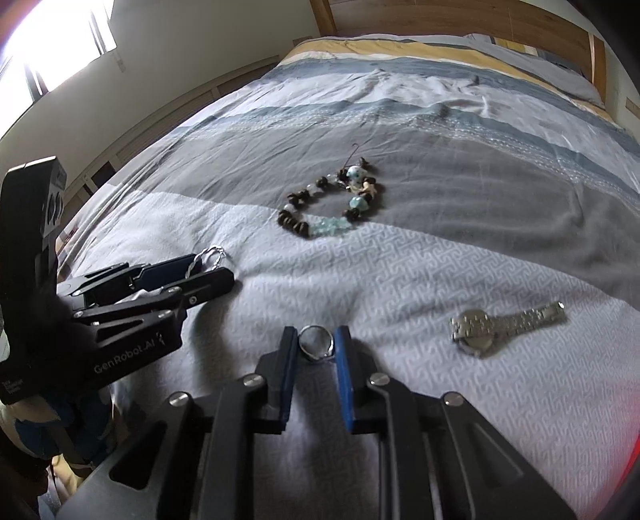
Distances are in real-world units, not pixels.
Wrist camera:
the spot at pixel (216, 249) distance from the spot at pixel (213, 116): 50.7 cm
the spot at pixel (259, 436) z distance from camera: 9.2 cm
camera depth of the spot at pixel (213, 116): 48.1 cm
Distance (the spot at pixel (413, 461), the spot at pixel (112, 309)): 14.0 cm
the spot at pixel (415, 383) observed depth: 9.3 cm
